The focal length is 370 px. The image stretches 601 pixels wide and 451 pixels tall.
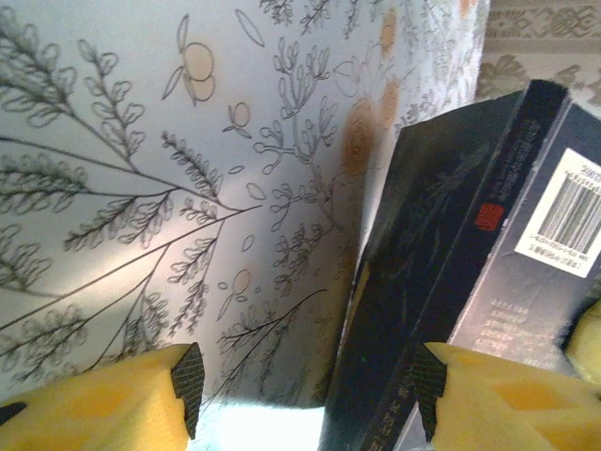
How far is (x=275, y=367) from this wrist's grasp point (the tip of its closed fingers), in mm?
76

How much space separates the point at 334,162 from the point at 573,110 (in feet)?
0.300

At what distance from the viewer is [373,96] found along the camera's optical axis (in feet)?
0.604

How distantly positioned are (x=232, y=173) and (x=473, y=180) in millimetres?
71

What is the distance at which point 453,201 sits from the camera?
0.385 feet

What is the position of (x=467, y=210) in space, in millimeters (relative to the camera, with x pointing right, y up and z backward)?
(48, 4, -106)

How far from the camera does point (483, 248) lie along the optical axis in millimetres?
100

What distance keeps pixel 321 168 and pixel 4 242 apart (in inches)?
4.47

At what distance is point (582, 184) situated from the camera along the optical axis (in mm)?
99

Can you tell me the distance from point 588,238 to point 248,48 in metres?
0.113

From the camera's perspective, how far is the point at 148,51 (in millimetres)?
77

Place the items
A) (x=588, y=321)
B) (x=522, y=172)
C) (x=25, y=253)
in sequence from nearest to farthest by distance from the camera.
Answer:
(x=25, y=253)
(x=522, y=172)
(x=588, y=321)

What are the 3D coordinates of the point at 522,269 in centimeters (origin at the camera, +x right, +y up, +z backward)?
(6.2, -1.2, -10.3)

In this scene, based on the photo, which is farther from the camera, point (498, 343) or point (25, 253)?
point (498, 343)

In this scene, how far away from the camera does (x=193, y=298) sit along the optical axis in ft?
0.350

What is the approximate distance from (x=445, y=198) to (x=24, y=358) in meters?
0.121

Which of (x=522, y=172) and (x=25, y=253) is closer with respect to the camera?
(x=25, y=253)

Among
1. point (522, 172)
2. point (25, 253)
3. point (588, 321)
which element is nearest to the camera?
point (25, 253)

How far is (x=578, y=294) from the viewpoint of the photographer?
114mm

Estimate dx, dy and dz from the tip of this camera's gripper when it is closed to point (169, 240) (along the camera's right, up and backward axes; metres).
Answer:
(-0.036, 0.031, 0.000)

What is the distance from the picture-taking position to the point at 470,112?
0.416 ft

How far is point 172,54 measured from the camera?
0.268 ft

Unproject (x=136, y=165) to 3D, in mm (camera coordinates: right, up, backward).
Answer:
(-37, 13, -81)

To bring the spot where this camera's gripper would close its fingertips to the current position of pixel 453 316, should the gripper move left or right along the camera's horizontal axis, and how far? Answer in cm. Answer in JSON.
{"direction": "right", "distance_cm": 4.1}

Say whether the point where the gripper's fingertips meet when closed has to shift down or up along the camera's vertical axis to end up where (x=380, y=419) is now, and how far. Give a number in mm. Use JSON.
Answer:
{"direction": "down", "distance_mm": 30}

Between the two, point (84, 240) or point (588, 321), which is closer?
point (84, 240)

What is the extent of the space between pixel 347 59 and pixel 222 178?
0.277ft
